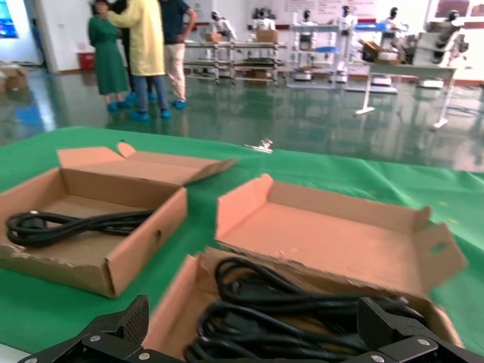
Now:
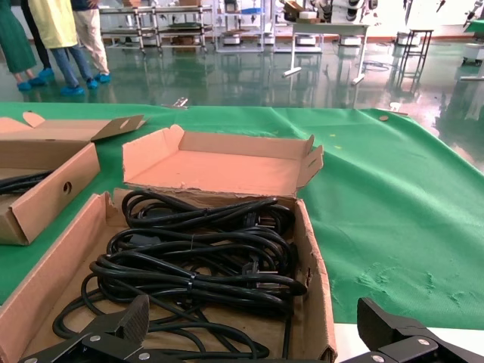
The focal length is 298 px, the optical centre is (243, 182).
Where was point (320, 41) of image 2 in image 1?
[396, 82]
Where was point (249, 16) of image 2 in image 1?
[323, 54]
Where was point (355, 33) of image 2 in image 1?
[439, 76]
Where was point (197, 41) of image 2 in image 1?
[268, 75]
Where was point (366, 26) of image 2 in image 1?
[453, 70]
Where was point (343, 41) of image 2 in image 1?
[422, 83]
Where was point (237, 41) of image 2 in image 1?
[308, 77]
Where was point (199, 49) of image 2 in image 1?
[269, 83]
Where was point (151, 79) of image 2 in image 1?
[221, 107]
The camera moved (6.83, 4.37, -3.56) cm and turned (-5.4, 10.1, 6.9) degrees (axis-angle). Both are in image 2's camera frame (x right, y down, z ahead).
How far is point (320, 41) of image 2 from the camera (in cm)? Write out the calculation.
Match in image 1: (396, 82)
Lens distortion: small
Without the rotation = (396, 82) rotated by (5.4, -10.1, -6.9) degrees = (325, 43)
Shift in x = 325 − 320 = 5 px, too small to triangulate
Estimated depth ≈ 443.5 cm
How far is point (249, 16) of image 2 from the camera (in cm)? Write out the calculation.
Match in image 1: (323, 54)
Lens distortion: small
Without the rotation = (323, 54) rotated by (5.4, -10.1, -6.9) degrees = (253, 17)
Shift in x = 253 − 249 = 4 px, too small to triangulate
Estimated depth ≈ 470.2 cm
